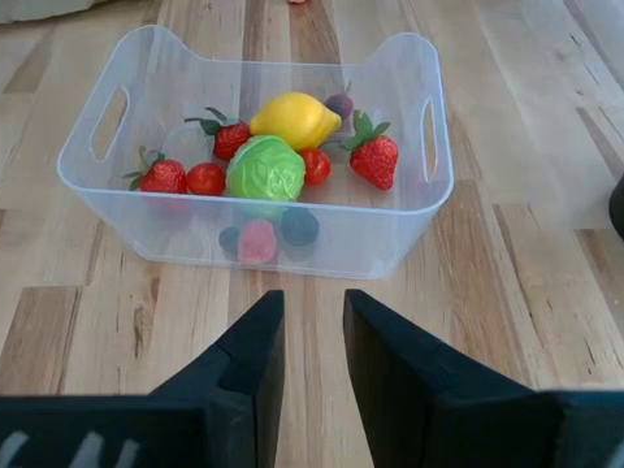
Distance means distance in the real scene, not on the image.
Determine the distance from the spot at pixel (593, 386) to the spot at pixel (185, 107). I'd say 32.6 cm.
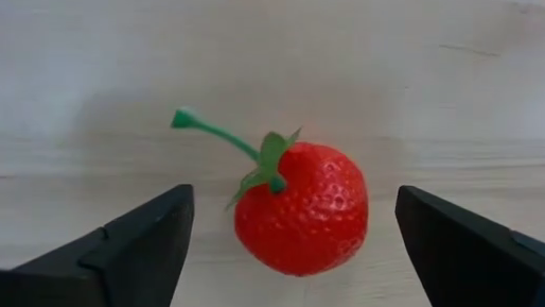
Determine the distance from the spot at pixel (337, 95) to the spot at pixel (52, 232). I'd say 10.2 cm.
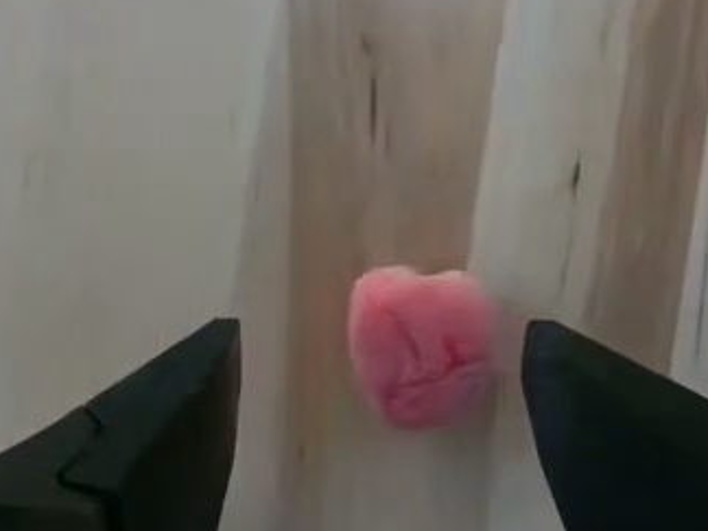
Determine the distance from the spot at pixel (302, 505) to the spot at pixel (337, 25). I'd say 9.2 cm.
